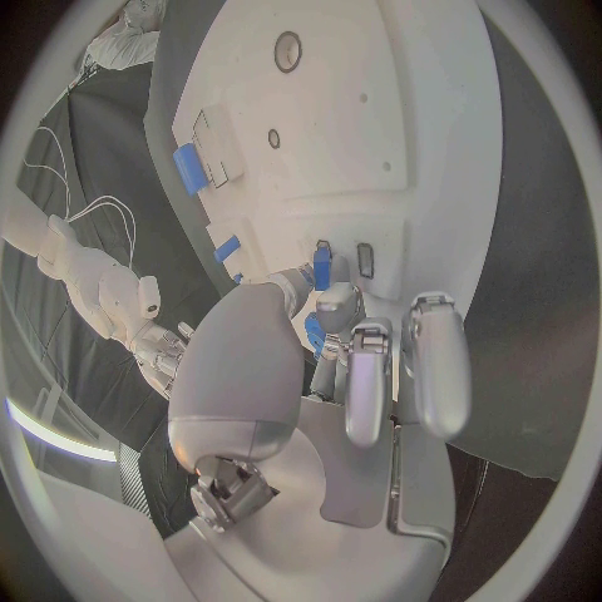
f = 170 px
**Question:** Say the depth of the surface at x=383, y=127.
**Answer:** 0.061 metres.

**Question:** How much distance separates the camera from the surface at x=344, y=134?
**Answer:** 0.076 metres.

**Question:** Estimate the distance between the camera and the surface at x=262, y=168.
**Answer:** 0.130 metres.

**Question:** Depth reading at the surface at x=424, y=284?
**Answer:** 0.100 metres.

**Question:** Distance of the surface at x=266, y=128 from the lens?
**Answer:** 0.103 metres.

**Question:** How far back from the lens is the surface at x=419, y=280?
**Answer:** 0.101 metres.

